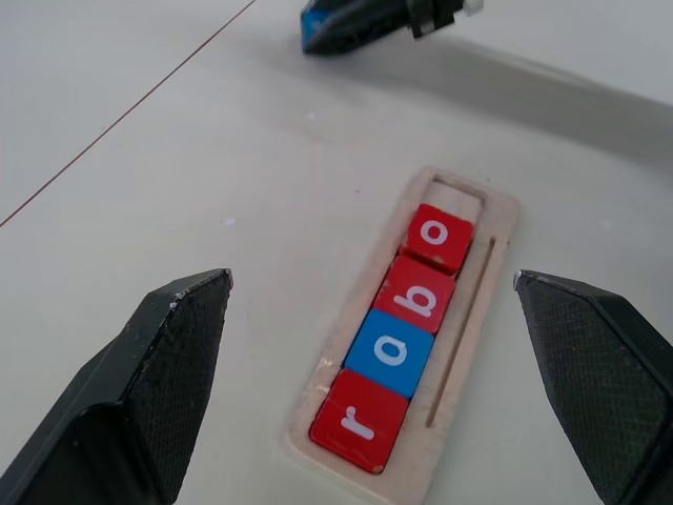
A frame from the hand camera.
1. How far apart are the point at (317,129) and the point at (647,331) in real space, point to point? Use cm.
20.8 cm
2. the depth at the point at (110,107)? Use cm.
23.3 cm
3. I need to know: is the point at (323,249) nearer the camera than the point at (484,53) is?
yes
4. How far off is the point at (647,331) from whoever took this picture? Use cm.
6.7 cm
5. How far does the camera sit from the point at (9,185)? Use cm.
20.3 cm
6. farther from camera: the point at (317,129) or the point at (605,402)?
the point at (317,129)
7. Estimate, in the real 3D scene, the distance from the point at (323,249) to the point at (484,53). Use cm.
20.1 cm
